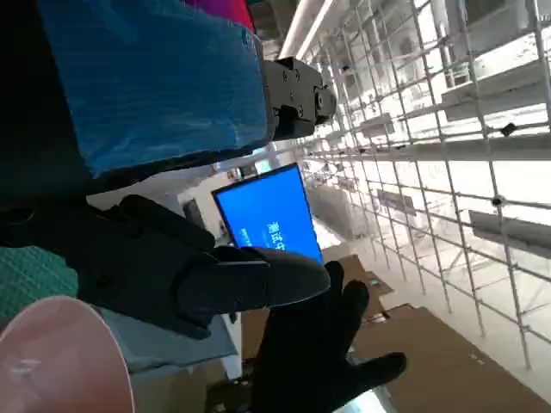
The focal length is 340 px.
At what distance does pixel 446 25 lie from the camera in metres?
3.110

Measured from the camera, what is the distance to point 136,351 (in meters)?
1.090

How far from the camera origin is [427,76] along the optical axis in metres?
3.542

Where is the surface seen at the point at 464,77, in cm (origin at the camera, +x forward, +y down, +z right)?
(309.0, -121.8, 175.7)

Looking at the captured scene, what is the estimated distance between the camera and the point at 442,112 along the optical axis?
3499mm

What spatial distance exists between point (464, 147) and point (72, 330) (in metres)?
3.653

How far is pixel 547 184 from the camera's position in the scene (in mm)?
2661

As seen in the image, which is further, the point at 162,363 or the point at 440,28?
the point at 440,28

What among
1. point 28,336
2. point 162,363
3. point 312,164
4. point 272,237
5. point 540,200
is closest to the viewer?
point 28,336

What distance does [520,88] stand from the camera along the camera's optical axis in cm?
257.9

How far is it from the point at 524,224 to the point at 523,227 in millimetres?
39

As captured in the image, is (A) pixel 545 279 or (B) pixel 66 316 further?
(A) pixel 545 279

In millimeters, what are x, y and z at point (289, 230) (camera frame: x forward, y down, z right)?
(1424, 90, 65)

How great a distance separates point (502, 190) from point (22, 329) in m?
3.687

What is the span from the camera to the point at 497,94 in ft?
9.182

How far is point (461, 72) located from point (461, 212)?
1.489 metres

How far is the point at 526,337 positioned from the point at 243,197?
329.6cm

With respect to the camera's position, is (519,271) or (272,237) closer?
(272,237)

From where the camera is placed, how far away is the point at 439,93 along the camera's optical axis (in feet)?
11.395

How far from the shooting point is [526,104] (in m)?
2.553

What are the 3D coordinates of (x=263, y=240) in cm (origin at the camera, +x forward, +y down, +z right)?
(141.7, 13.3, -4.7)

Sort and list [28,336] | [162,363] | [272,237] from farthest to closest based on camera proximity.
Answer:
[272,237] → [162,363] → [28,336]

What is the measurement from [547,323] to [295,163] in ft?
10.162
